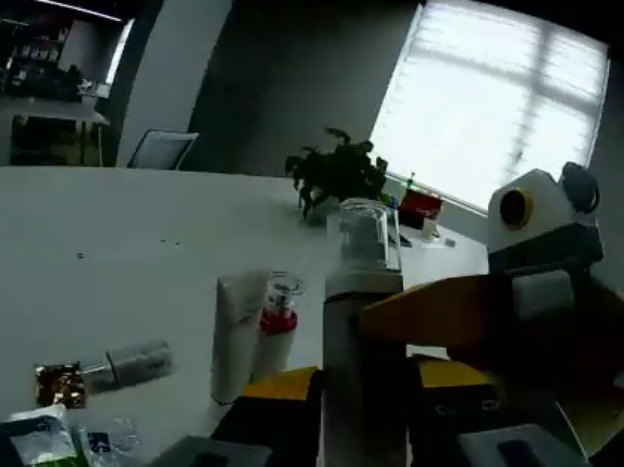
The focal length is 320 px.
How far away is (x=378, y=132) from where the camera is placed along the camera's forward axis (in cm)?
262.3

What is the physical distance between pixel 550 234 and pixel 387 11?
122.25 inches

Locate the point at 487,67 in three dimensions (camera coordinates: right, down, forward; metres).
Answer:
(1.414, -1.362, 2.042)

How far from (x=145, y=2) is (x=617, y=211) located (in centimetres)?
459.5

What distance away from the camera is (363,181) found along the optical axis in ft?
3.44

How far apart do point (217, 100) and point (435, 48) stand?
2552 millimetres

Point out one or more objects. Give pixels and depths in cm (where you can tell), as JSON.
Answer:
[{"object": "white pump bottle", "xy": [363, 375], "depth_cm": 10.3}, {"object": "white table", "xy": [26, 248]}, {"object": "white tube", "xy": [232, 337], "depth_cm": 26.1}, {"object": "potted plant", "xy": [339, 170], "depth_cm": 104.6}, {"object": "red-banded pump bottle", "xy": [278, 326], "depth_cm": 30.1}, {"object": "gold cap", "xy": [60, 384]}]

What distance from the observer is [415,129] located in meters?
2.45

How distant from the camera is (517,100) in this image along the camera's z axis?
1.96m

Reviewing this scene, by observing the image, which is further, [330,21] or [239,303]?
[330,21]

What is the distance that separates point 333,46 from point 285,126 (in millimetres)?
932

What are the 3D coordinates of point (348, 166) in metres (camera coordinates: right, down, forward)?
(0.122, -0.227, 1.048)

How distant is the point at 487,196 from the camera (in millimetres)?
2209

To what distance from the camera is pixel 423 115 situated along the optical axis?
239.9 centimetres

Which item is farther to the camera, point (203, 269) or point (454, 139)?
point (454, 139)

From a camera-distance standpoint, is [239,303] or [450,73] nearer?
[239,303]

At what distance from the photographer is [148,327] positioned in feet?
1.30

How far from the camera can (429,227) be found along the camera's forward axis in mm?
1528
